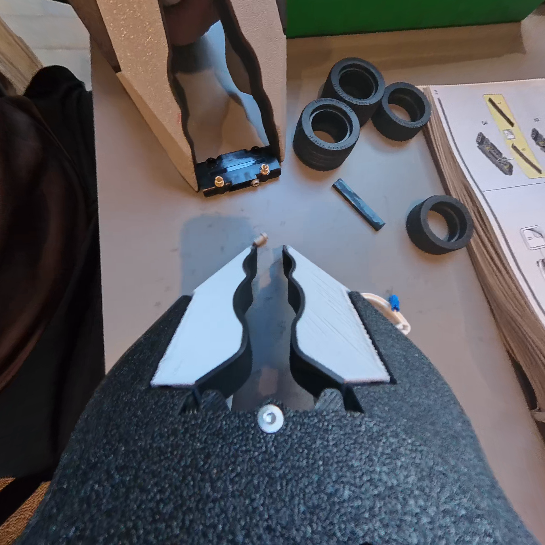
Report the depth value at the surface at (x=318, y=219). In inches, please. About 6.5 in from the camera.
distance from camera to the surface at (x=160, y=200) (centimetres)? Somewhere near 15.4 cm.
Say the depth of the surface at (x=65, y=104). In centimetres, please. About 25.4 cm from the camera.
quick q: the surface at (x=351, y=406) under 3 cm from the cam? No
